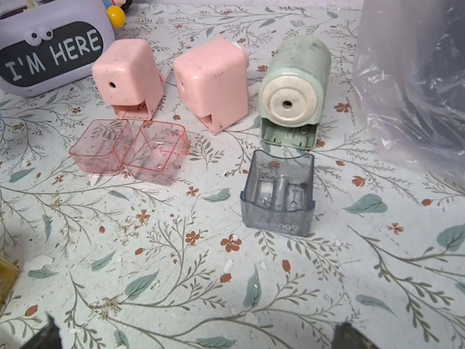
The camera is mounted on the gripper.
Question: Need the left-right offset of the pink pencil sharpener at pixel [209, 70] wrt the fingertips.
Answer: Right by 8 mm

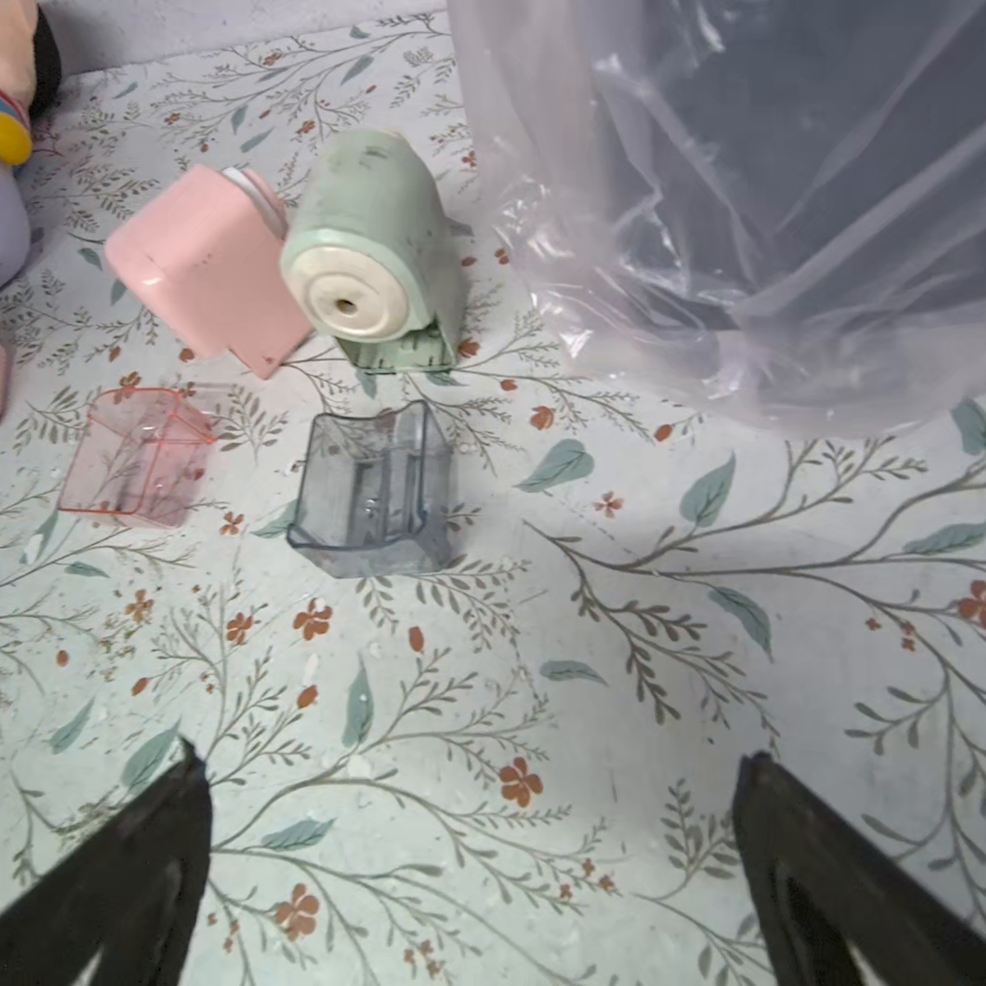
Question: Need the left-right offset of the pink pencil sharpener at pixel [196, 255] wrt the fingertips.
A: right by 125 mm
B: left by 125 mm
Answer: B

